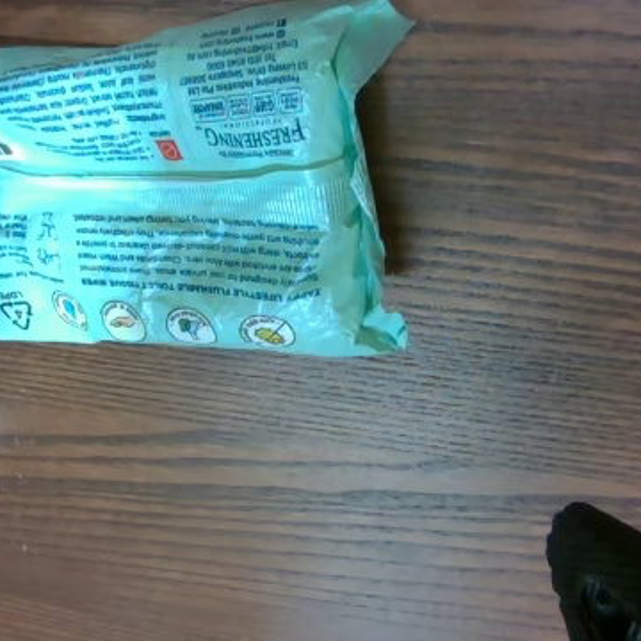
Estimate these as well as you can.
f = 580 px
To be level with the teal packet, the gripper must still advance 54 millimeters.
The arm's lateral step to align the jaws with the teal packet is 25 millimeters to the left.
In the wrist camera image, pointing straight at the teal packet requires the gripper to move up.
